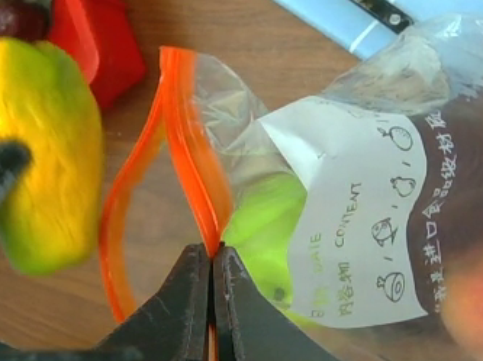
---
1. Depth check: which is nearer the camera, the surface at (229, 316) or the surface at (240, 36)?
The surface at (229, 316)
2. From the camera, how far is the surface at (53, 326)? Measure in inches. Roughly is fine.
22 inches
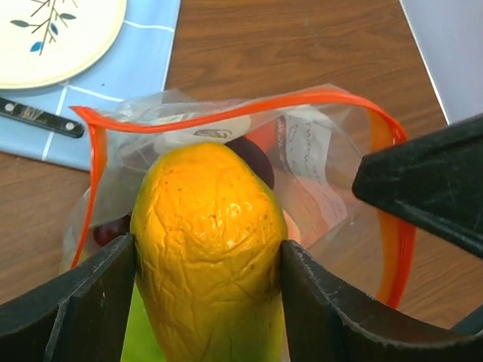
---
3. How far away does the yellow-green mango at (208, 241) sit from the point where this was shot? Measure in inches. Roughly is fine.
5 inches
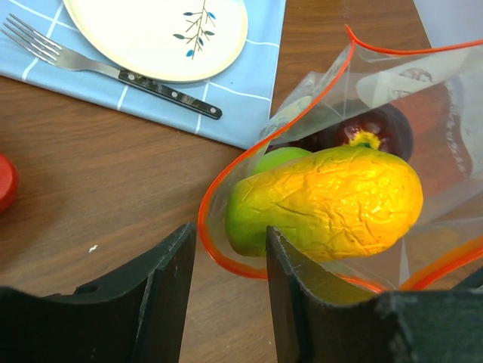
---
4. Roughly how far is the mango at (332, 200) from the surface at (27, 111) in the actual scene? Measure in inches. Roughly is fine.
11 inches
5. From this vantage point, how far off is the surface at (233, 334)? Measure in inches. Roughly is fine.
12 inches
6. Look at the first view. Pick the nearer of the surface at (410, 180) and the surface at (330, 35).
The surface at (410, 180)
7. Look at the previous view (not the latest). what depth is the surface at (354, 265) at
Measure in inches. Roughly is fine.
17 inches
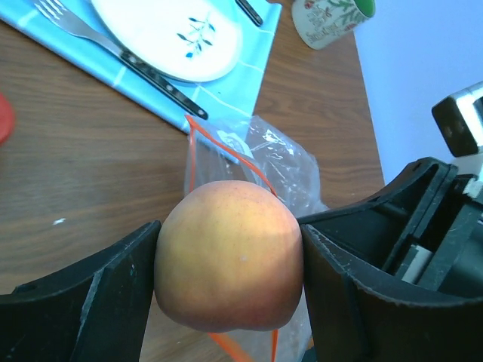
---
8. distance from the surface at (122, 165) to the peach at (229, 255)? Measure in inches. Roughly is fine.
9 inches
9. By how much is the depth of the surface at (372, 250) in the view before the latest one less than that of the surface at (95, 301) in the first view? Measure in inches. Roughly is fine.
15 inches
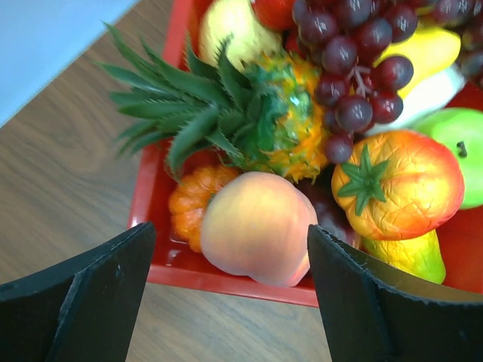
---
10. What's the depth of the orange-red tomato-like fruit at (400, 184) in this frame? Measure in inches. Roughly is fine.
7 inches
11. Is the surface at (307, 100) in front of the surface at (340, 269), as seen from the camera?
No
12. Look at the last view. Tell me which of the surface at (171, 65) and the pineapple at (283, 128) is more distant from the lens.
The pineapple at (283, 128)
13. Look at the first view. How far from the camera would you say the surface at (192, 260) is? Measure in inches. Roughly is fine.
5 inches
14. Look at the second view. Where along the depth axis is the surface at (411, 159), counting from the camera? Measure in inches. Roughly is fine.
4 inches
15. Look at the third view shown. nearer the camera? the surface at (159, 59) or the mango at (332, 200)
The mango at (332, 200)
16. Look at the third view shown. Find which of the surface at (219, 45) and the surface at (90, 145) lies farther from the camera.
The surface at (219, 45)
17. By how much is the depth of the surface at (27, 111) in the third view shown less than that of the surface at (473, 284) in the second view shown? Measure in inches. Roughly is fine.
9 inches
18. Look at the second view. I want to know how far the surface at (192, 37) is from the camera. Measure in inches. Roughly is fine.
16 inches
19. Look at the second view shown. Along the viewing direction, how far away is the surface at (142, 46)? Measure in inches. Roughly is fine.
14 inches
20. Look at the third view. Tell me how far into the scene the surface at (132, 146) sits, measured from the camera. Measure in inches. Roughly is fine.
12 inches
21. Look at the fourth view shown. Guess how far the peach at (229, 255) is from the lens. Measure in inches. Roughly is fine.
4 inches
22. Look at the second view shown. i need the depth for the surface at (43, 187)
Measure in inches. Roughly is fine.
12 inches
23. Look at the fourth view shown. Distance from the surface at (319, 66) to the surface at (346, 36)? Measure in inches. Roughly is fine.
7 inches
